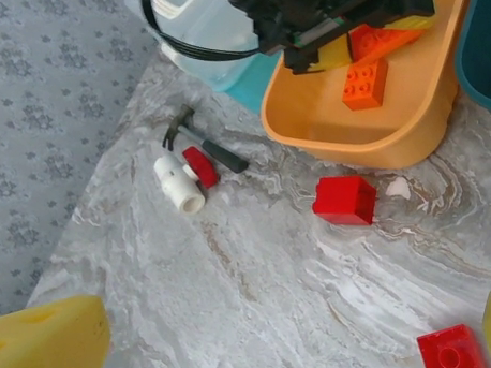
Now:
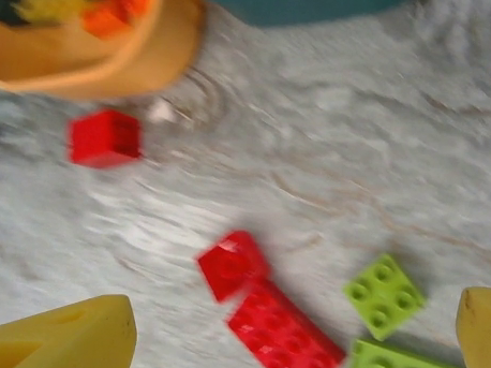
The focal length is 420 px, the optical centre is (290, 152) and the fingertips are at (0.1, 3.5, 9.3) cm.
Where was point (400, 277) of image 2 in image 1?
out of view
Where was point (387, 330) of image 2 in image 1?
out of view
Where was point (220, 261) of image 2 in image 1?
[441, 350]
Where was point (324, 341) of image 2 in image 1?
out of view
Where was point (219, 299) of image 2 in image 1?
out of view
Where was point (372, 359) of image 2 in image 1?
out of view
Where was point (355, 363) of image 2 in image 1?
out of view
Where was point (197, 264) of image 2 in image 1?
[416, 344]
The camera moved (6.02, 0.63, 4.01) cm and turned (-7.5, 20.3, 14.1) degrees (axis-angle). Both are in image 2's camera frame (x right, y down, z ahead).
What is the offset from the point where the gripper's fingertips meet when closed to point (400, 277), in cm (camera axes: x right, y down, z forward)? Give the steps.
Same point in image 1: out of view, so can't triangulate
Depth: about 21.1 cm
Right of the camera = (x - centre x) * depth / focal length = (400 - 290) * 21.1 / 420 = 5.5 cm
Down from the camera = (y - centre y) * depth / focal length = (277 - 152) * 21.1 / 420 = 6.3 cm
Offset = (right, down, depth) - fingertips = (5.5, 6.3, 21.1) - (0.1, 3.5, 9.3) = (5.4, 2.8, 11.8) cm
Between the fingers? no
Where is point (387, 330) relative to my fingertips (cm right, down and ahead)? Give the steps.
Same point in image 1: out of view, so can't triangulate
Depth: about 20.8 cm
Right of the camera = (x - centre x) * depth / focal length = (387 - 290) * 20.8 / 420 = 4.8 cm
Down from the camera = (y - centre y) * depth / focal length = (330 - 152) * 20.8 / 420 = 8.8 cm
Offset = (right, down, depth) - fingertips = (4.8, 8.8, 20.8) - (0.1, 3.5, 9.3) = (4.7, 5.3, 11.5) cm
Between the fingers? no
